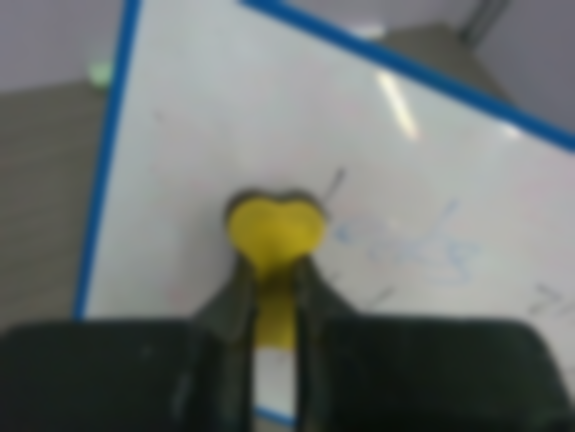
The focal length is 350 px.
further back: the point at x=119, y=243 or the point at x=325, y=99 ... The point at x=119, y=243.
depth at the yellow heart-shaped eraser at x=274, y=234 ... 13.0 cm.
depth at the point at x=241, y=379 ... 6.3 cm.
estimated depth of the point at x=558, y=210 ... 15.3 cm.
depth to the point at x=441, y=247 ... 16.2 cm.
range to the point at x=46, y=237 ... 26.7 cm.
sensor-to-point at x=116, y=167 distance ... 14.9 cm.
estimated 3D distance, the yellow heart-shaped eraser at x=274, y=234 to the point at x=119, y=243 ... 8.0 cm.
